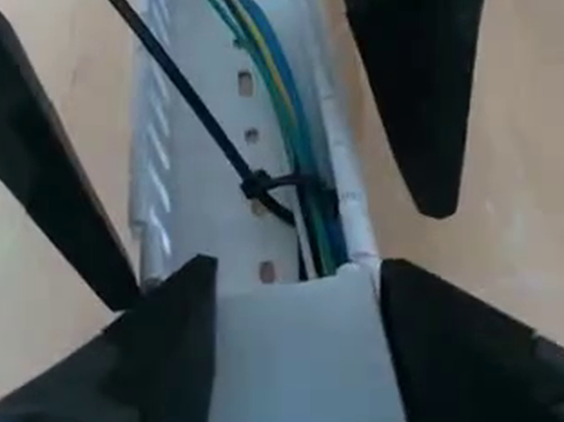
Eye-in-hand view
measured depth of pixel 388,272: 10 centimeters.
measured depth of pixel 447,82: 12 centimeters.
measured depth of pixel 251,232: 16 centimeters.
